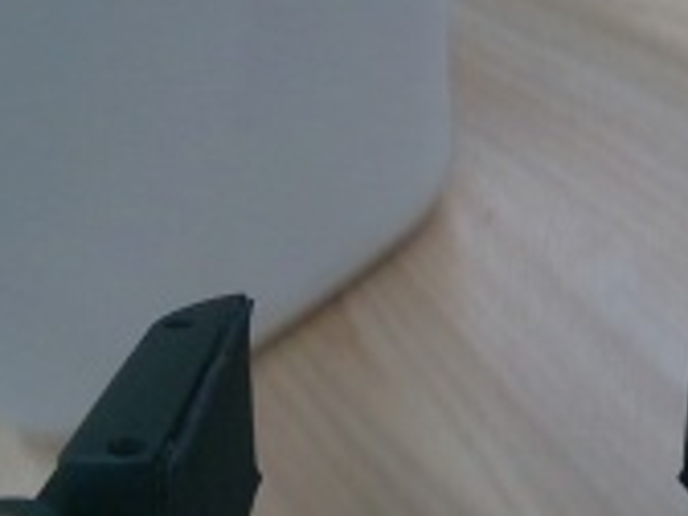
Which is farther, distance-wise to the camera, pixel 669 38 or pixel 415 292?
pixel 669 38

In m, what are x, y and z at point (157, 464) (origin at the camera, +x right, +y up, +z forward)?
(-0.014, -0.016, 0.069)

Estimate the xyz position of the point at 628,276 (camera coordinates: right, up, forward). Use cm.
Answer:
(5.2, -0.3, 16.1)

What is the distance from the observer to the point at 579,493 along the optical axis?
13.7 cm

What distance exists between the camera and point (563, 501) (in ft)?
0.449

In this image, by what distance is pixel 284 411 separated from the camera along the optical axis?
6.14 inches

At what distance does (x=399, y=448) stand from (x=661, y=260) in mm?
61

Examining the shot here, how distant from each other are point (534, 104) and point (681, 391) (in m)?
0.075

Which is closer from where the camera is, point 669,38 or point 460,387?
point 460,387

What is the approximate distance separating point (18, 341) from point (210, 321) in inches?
3.26

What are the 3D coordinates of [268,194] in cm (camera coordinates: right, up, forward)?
(-1.4, 1.1, 16.4)

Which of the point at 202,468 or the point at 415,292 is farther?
the point at 415,292

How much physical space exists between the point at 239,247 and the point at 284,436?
0.036 metres

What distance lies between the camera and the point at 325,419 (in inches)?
6.04

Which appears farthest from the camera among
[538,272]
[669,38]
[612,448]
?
[669,38]

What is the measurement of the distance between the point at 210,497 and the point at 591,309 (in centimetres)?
9.6

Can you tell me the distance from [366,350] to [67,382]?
5.5 centimetres

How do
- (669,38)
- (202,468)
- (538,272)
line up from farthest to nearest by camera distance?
(669,38) → (538,272) → (202,468)

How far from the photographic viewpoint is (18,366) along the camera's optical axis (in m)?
0.164

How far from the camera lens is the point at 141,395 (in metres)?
0.080

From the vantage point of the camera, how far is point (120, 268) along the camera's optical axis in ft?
0.529

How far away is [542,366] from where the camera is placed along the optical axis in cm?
15.3

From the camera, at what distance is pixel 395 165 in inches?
6.83
